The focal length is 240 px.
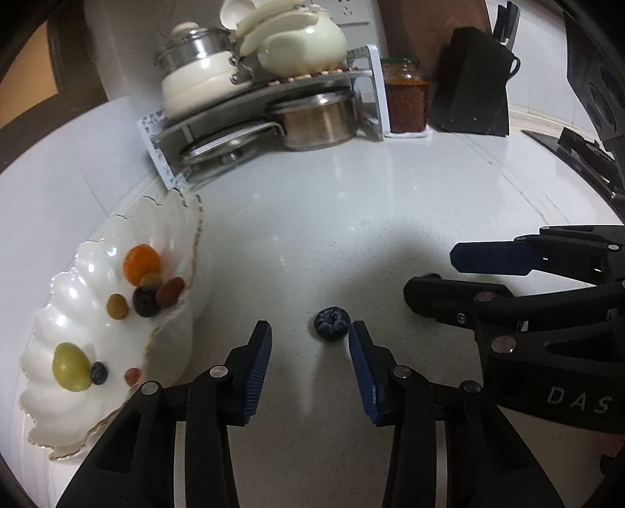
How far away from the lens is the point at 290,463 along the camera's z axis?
0.097 m

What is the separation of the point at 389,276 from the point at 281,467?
14.5 centimetres

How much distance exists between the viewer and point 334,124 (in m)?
0.345

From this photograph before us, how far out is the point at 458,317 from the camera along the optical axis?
0.266 feet

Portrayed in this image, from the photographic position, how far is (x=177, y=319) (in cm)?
10.4

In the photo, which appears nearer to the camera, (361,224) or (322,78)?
(361,224)

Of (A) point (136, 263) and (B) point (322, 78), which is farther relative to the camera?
(B) point (322, 78)

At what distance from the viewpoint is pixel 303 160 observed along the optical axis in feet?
1.159

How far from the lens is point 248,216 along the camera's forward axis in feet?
0.888

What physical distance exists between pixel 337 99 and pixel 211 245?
0.288m

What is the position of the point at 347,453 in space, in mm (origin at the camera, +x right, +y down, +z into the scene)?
(20, 98, 96)

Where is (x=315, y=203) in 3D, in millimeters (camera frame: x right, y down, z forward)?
(7, -67, 256)

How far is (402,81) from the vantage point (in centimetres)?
28.3

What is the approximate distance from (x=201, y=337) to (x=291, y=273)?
0.089 metres

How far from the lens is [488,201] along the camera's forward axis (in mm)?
200

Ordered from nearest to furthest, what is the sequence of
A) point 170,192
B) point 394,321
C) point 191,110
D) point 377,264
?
point 394,321
point 377,264
point 170,192
point 191,110

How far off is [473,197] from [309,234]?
185mm

